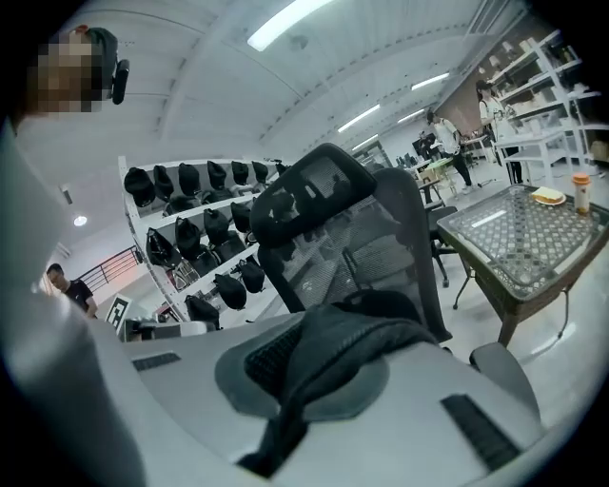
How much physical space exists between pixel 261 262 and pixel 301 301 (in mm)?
200

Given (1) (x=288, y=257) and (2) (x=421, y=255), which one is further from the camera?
(1) (x=288, y=257)

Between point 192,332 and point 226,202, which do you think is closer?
point 192,332

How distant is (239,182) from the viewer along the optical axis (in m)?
1.220

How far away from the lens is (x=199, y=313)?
23.03 inches

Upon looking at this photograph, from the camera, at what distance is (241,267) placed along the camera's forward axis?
3.023ft

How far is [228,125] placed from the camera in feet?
5.808

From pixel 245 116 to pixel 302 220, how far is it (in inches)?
104.87

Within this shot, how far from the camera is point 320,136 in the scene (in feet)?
12.586

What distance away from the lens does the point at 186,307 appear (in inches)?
23.39

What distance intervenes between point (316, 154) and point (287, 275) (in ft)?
1.240

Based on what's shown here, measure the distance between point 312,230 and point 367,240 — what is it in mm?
162

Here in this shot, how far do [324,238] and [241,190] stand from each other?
1366mm

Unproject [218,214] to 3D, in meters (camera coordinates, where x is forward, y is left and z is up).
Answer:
(0.869, 0.601, 0.198)

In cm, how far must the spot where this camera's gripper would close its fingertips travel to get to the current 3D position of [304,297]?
38.2

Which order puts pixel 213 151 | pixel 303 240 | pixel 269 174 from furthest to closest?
pixel 213 151
pixel 269 174
pixel 303 240

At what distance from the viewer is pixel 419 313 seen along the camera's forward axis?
0.295 metres

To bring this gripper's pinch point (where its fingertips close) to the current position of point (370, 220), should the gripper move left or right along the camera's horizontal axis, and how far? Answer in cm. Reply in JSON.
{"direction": "right", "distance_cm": 16.8}

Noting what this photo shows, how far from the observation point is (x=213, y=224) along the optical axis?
0.830m

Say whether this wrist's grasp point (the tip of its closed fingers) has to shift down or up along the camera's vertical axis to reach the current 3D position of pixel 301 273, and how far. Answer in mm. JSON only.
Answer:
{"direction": "down", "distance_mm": 45}

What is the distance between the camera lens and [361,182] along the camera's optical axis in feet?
0.960

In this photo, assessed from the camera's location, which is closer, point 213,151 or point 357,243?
point 357,243

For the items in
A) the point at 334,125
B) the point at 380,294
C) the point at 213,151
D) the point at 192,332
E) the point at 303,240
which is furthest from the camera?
the point at 334,125

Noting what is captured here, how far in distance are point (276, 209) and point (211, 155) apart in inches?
115.45

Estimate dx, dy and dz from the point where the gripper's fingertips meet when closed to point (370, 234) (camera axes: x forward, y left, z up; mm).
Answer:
(242, -169, 77)

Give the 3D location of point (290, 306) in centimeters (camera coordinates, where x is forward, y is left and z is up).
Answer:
(48.2, 5.9, -22.4)

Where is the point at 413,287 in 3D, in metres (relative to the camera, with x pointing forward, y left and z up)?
(0.304, -0.266, -0.111)
